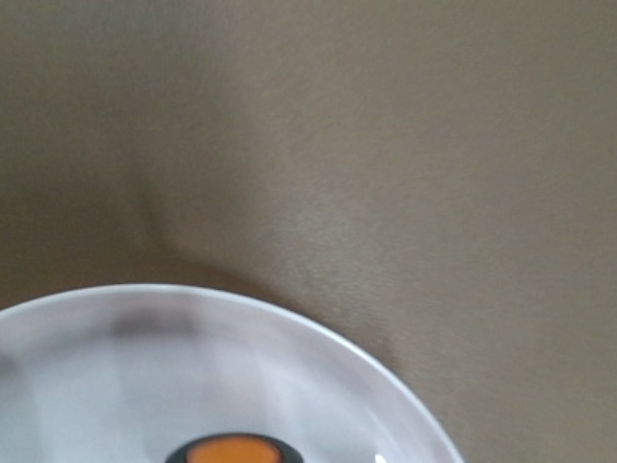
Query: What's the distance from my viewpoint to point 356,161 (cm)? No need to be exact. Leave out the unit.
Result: 16
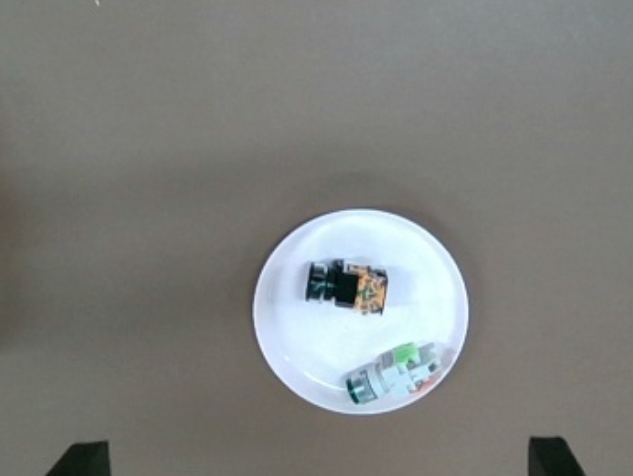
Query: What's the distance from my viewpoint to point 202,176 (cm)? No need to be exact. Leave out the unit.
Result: 61
